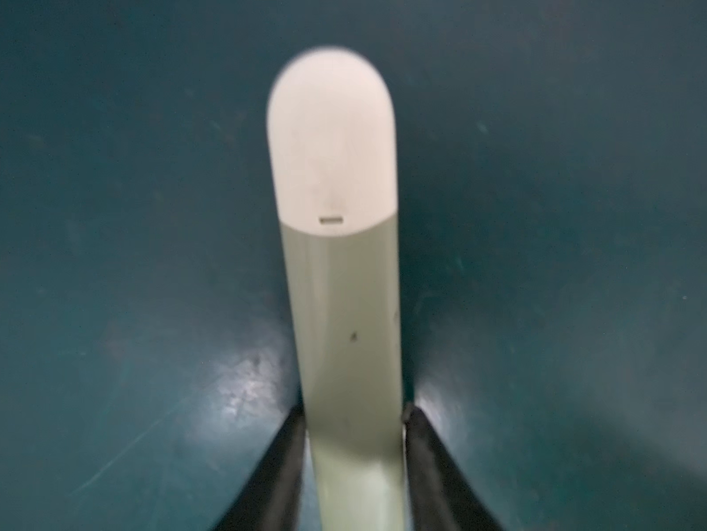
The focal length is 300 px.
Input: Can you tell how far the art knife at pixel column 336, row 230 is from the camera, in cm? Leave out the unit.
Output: 7.1
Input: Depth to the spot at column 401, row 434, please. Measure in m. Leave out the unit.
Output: 0.090
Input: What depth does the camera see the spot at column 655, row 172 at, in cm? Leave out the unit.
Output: 7.4
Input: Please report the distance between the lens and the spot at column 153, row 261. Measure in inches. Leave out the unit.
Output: 3.2
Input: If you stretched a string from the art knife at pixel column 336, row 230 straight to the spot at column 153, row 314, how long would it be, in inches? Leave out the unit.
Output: 2.3
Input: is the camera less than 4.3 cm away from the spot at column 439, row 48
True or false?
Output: false
